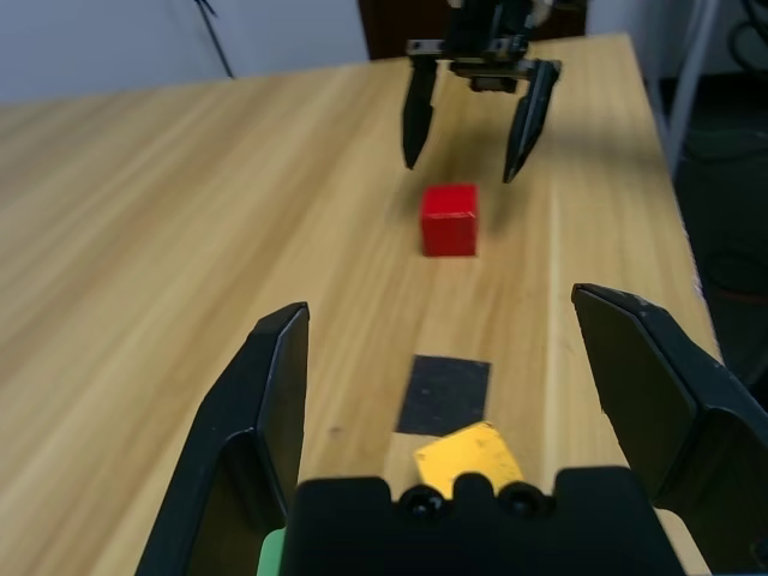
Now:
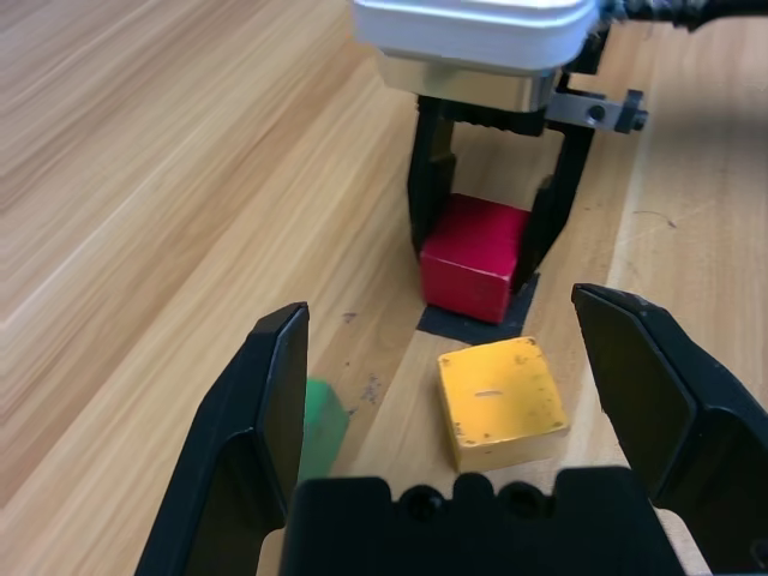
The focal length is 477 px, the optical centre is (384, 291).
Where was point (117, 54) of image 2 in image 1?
[90, 227]
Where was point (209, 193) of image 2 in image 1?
[190, 340]
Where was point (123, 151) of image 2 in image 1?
[105, 313]
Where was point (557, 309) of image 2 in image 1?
[510, 391]
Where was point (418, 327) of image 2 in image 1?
[395, 429]
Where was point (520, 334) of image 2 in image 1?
[483, 419]
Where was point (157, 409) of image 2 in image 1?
hidden
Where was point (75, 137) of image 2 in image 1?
[58, 307]
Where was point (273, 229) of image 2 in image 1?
hidden
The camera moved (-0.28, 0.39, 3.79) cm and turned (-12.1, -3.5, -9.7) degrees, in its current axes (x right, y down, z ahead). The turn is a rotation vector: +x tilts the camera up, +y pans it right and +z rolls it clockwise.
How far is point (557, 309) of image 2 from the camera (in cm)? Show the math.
In image 1: (510, 391)
Lens distortion: small
Without the rotation = (510, 391) rotated by (12.1, 3.5, 9.7) degrees = (528, 312)
Shift in x = 528 − 557 = -29 px
Pixels from centre = 528 − 384 = 144 px
Depth = (focal length × move right − pixels from centre × move ahead) / shift = (477 × (-0.28) − 144 × 3.79) / (-29) = (-133.56 − 545.76) / (-29) = -679.32 / (-29) = 23.4 cm
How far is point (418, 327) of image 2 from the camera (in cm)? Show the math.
In image 1: (395, 429)
Lens distortion: small
Without the rotation = (395, 429) rotated by (12.1, 3.5, 9.7) degrees = (409, 328)
Shift in x = 409 − 418 = -9 px, too small to triangulate
Depth by eye ≈ 23.3 cm
